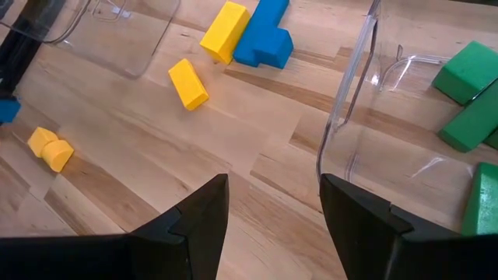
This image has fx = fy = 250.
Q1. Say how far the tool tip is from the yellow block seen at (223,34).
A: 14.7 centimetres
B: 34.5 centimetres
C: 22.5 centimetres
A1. C: 22.5 centimetres

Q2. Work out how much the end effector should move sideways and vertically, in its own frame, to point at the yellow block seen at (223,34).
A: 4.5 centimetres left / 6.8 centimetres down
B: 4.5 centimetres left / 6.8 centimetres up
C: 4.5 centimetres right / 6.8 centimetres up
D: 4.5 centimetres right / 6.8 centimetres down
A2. B: 4.5 centimetres left / 6.8 centimetres up

